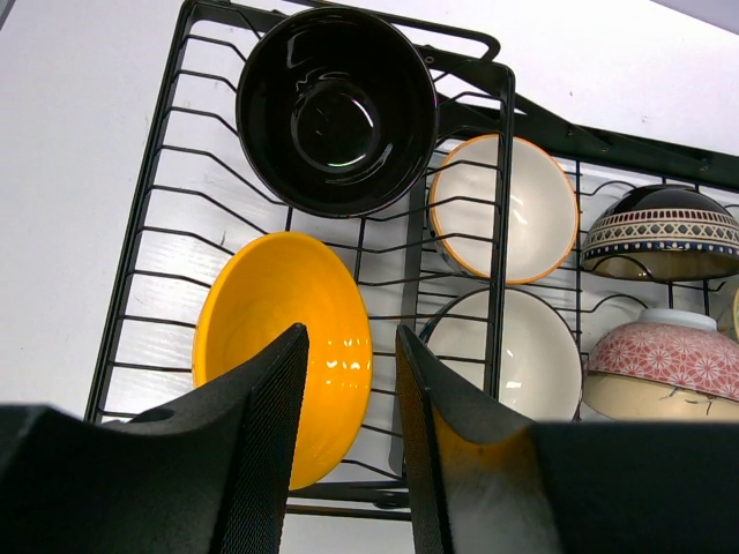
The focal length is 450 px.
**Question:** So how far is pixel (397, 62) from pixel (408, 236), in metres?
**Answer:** About 0.157 metres, straight-line.

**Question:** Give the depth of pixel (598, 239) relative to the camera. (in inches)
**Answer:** Its depth is about 13.6 inches.

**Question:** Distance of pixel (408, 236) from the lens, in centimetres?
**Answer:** Pixel (408, 236) sits about 38.4 centimetres away.

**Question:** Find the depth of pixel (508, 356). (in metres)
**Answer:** Around 0.337 metres.

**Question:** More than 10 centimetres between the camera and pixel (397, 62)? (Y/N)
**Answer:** Y

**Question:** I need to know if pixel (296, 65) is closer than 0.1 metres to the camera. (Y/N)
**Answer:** N

